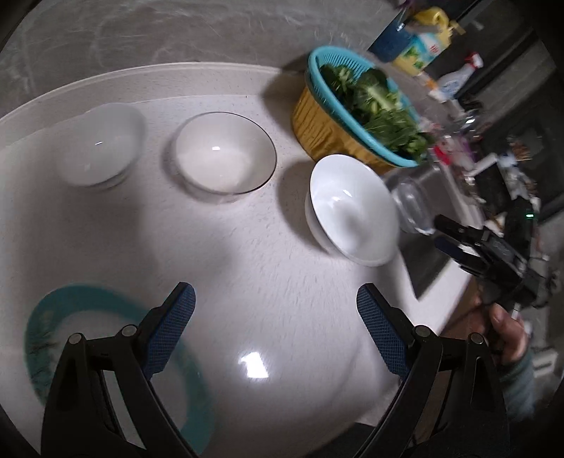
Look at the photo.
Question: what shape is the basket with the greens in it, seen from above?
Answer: It's round.

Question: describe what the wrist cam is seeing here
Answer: A pale kitchen counter with white bowls, a teal-rimmed plate, a basket of leafy greens by a sink, the camera's own gripper in front and another gripper held by a hand on the right.

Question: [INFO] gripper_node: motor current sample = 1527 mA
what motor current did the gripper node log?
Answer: It logged 1527 mA.

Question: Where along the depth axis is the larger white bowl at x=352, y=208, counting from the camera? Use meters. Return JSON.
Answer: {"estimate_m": 0.354}

